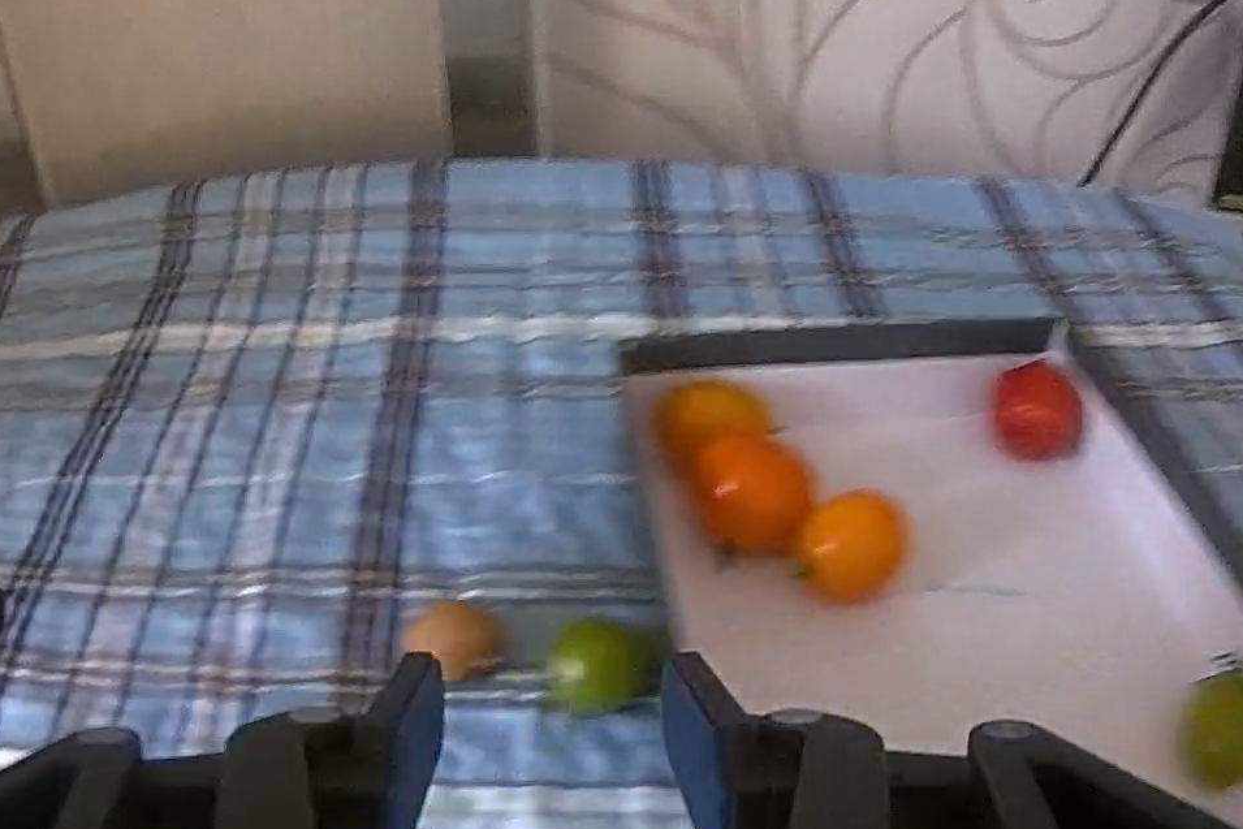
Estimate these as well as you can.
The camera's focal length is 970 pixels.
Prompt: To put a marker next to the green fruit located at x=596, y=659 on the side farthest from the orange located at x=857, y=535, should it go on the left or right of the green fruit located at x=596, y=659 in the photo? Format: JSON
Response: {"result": "left"}

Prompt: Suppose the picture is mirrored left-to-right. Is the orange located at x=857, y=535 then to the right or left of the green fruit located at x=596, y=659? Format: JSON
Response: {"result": "left"}

